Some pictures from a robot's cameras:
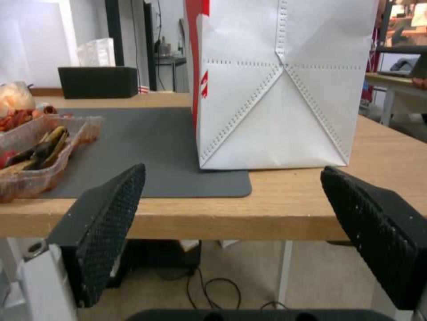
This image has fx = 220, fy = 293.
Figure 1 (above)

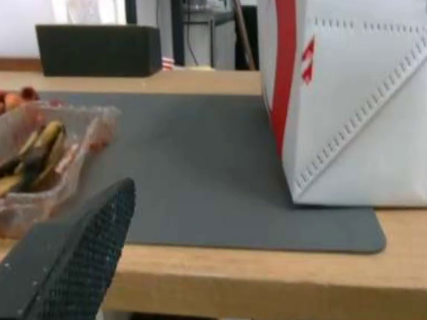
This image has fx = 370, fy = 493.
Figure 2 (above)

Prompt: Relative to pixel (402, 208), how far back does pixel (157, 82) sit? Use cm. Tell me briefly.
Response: 46.2 cm farther.

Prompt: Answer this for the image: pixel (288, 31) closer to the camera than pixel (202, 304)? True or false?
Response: false

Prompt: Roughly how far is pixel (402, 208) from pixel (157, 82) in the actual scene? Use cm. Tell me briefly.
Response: About 53.7 cm, straight-line.

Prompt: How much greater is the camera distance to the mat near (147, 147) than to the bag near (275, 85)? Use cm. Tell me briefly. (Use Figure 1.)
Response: Around 7.8 cm, I think.

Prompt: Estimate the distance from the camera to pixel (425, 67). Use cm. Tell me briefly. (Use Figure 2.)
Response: Around 23.1 cm.

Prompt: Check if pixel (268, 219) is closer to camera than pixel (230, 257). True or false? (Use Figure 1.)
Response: true

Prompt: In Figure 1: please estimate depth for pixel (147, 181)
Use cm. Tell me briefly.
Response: Close to 23.7 cm.

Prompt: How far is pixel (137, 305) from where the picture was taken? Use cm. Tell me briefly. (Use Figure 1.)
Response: Close to 102.7 cm.

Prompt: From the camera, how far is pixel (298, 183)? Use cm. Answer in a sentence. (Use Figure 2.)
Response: It's 24.5 cm away.

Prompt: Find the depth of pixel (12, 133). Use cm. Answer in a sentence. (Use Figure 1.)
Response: It's about 28.7 cm away.

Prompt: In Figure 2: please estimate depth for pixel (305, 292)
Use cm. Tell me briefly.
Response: Somewhere near 18.0 cm.

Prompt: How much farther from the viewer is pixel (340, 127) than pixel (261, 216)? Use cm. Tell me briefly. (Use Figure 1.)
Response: Looks like 8.3 cm.

